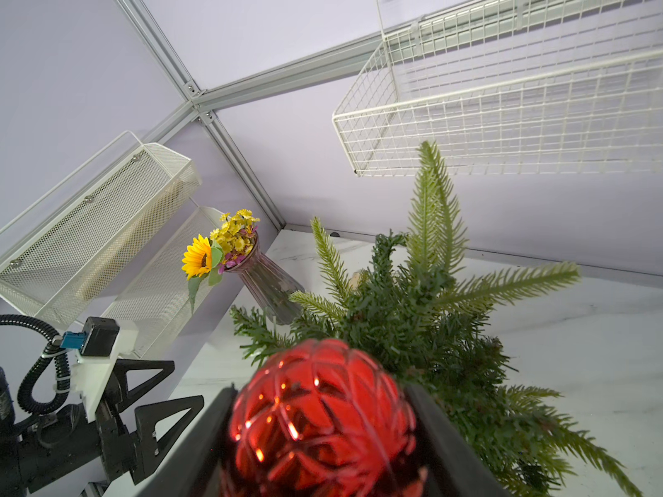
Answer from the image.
**I need to know if the point at 374,213 is closer than 30 cm to the camera.**
no

**Tell me the distance from the viewpoint to the point at 34,71. Measure in centimetres.**
42.7 cm

**Estimate the distance that separates the point at 608,278 and the point at 100,38. Measure in centimetres.**
95.8 cm

**Along the viewing direction, how far away is the point at 639,478 (centimetres)?**
33.2 cm

**Tell me the distance from the viewpoint to the point at 100,38. Measure in centimetres.**
48.9 cm

**Straight-line distance, the point at 620,226 to the point at 625,319 (centimetres)?**
12.6 cm

**How far is the point at 34,71 located from the point at 374,213 (centimetres)?**
66.5 cm

